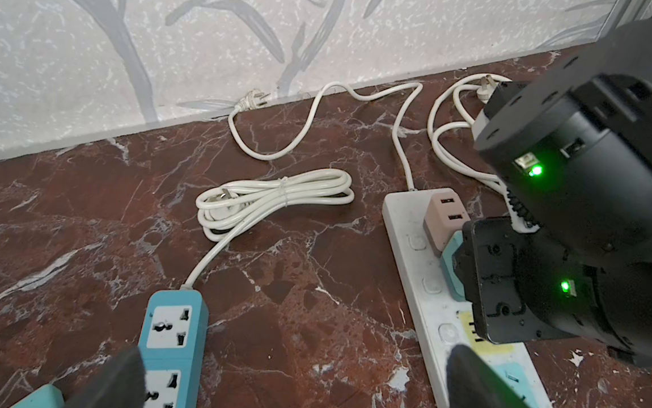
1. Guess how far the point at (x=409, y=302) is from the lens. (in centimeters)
37.8
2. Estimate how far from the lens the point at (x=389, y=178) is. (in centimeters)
48.4
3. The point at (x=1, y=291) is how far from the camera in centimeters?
38.1
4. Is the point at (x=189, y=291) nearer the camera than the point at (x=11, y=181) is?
yep
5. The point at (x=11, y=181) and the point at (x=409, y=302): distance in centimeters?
50.0
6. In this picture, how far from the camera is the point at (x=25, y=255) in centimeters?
40.4
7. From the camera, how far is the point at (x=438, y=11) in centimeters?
57.6
